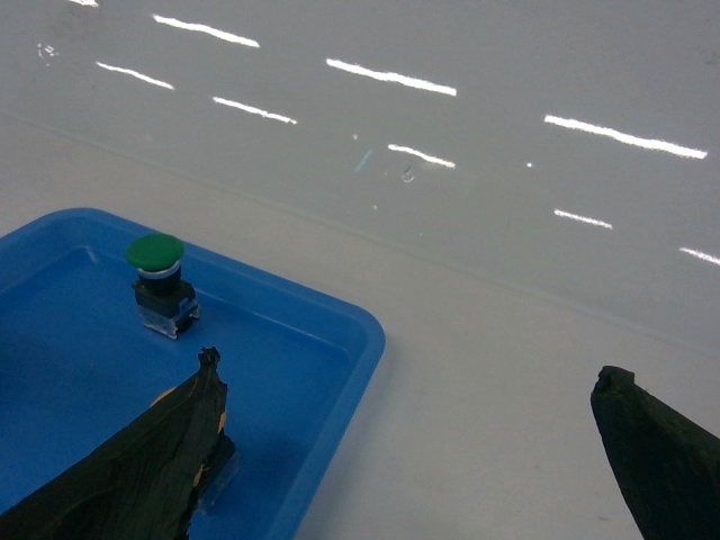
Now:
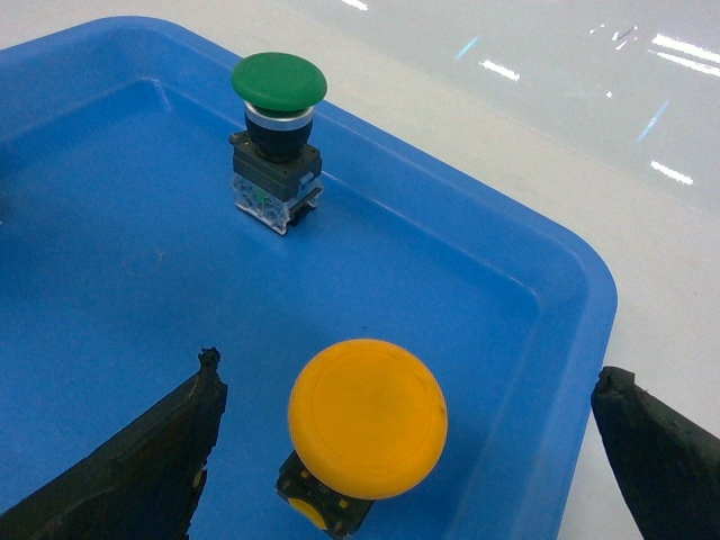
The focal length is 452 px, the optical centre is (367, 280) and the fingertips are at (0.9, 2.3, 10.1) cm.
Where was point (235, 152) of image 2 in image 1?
[136, 293]
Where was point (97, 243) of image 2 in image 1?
[46, 363]
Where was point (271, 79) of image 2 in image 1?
[149, 251]
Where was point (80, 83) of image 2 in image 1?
[35, 257]
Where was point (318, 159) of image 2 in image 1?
[191, 288]
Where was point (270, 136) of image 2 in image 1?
[153, 282]
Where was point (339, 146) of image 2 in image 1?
[212, 276]
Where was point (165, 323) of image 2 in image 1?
[94, 407]
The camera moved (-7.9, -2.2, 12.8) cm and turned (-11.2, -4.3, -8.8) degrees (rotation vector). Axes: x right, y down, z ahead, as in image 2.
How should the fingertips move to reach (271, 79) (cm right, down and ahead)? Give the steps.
Same point in image 1: (149, 251)
Lens distortion: small
Without the rotation = (149, 251) rotated by (11.2, 4.3, 8.8) degrees = (196, 132)
Parallax in x = 196 - 271 = -75 px
Pixels from centre = 196 - 367 = -171 px
Depth = (focal length × move right - pixels from centre × move ahead) / parallax = (452 × (-7.9) - (-171) × 12.8) / (-75) = (-3570.8 - (-2188.8)) / (-75) = -1382 / (-75) = 18.4 cm
Right of the camera = (x - centre x) × depth / focal length = (271 - 367) × 18.4 / 452 = -3.9 cm
Down from the camera = (y - centre y) × depth / focal length = (79 - 280) × 18.4 / 452 = -8.2 cm
From the fingertips = (right, down, depth) - fingertips = (-3.9, -8.2, 18.4) - (0.9, 2.3, 10.1) = (-4.8, -10.5, 8.3) cm
Between the fingers? no
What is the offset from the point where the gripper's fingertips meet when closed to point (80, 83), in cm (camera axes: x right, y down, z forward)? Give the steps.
Same point in image 1: (35, 257)
Lens distortion: small
Without the rotation = (35, 257) rotated by (11.2, 4.3, 8.8) degrees = (87, 122)
Parallax in y = 122 - 83 = 39 px
Pixels from centre = 122 - 280 = -158 px
Depth = (focal length × move down - pixels from centre × move ahead) / parallax = (452 × (-2.2) - (-158) × 12.8) / 39 = (-994.4 - (-2022.4)) / 39 = 1028 / 39 = 26.4 cm
Right of the camera ≈ -17.0 cm
Down from the camera ≈ -11.7 cm
From the fingertips = (right, down, depth) - fingertips = (-17.0, -11.7, 26.4) - (0.9, 2.3, 10.1) = (-17.9, -14.0, 16.3) cm
Between the fingers? no
